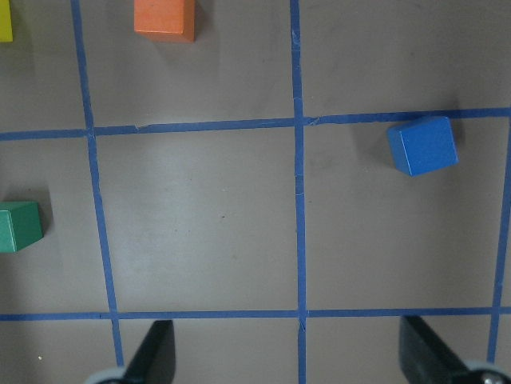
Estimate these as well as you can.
Direction to move the gripper sideways, away from the green block at (20, 223): right.
Relative to the yellow block at (5, 27), the green block at (20, 223) is, in the camera's directions, 0 inches to the right, 9 inches down and 1 inch forward.
